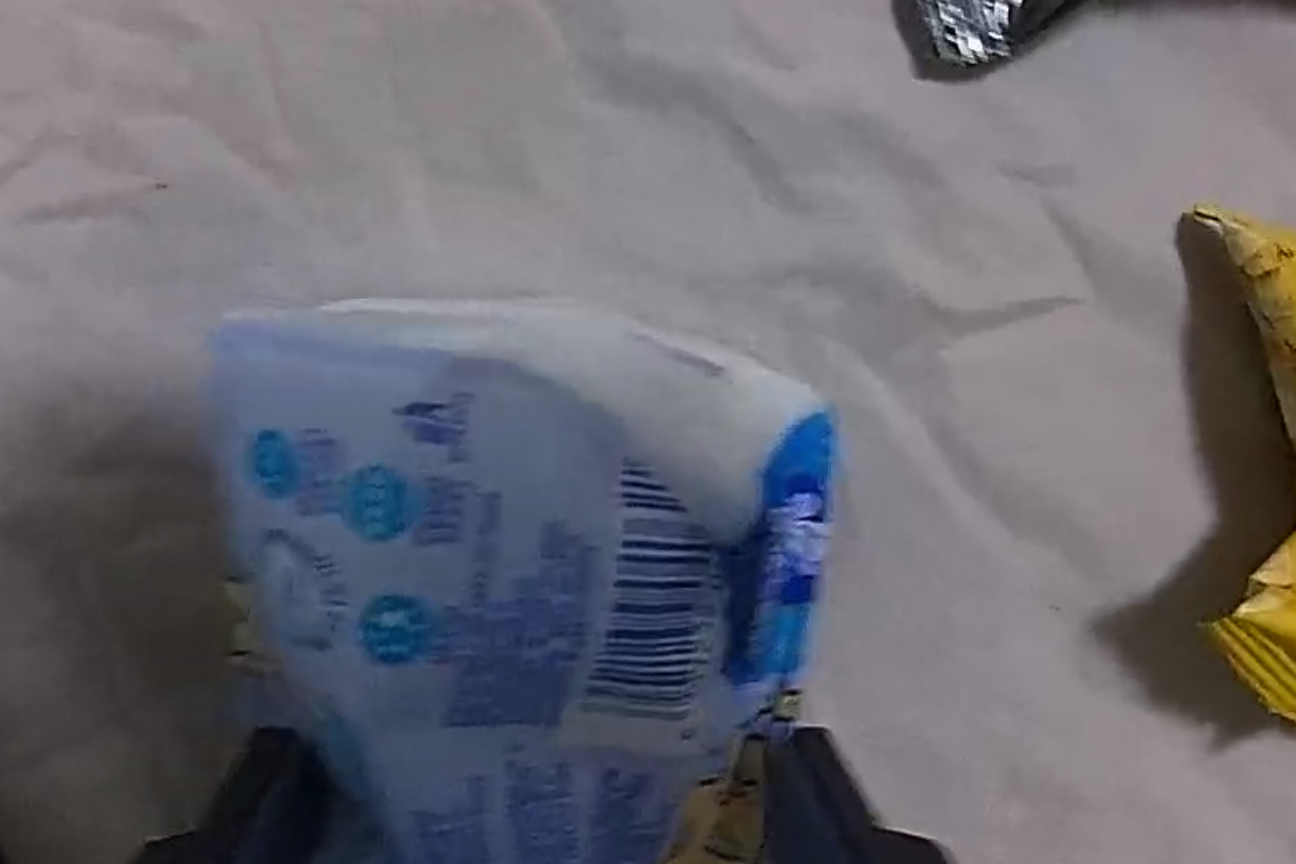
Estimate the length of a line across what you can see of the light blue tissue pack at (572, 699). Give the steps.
Actual size ≈ 5.6 cm
Edge pixels: (266, 682), (789, 712)
Apparent size = √((789 − 266)² + (712 − 682)²) = 524 px
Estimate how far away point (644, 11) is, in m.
0.108
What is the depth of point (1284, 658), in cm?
10.1
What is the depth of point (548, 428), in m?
0.089
